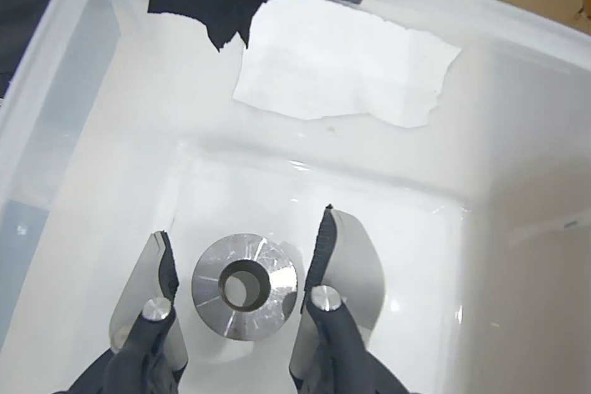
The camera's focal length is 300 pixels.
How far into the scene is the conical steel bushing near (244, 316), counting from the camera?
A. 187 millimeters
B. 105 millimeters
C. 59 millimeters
B

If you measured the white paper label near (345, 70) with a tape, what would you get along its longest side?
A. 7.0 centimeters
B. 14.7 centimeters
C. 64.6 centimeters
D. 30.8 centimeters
A

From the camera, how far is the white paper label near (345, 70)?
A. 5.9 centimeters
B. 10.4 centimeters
B

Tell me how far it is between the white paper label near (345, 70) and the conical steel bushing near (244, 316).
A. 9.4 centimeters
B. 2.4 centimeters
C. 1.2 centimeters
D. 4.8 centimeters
A

